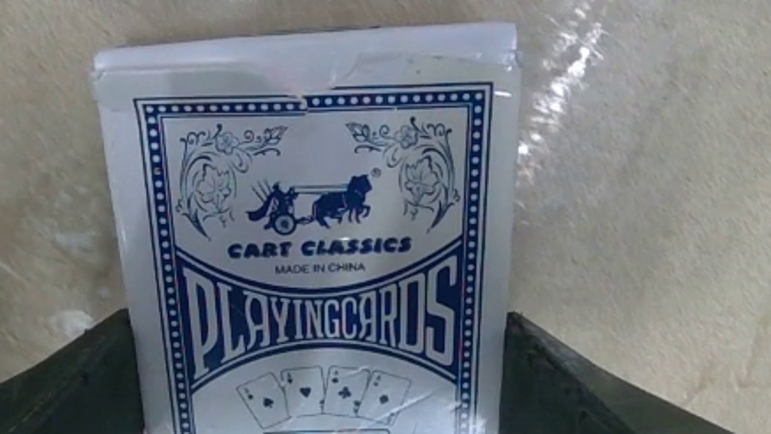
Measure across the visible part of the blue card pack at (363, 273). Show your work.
Actual size ~ 6.5 cm
Opposite edges: (126, 285), (509, 267)
Size in pixels = sqrt((509 - 126)**2 + (285 - 267)**2) = 383 px
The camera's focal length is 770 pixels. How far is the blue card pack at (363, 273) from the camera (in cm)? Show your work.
Depth = focal length * actual size / size in pixels = 770 * 6.5 / 383 = 13.1 cm
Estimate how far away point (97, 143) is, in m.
0.140
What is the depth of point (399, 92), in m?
0.118
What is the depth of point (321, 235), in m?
0.126
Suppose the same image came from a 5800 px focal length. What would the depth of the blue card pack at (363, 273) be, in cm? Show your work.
Depth = focal length * actual size / size in pixels = 5800 * 6.5 / 383 = 98.4 cm
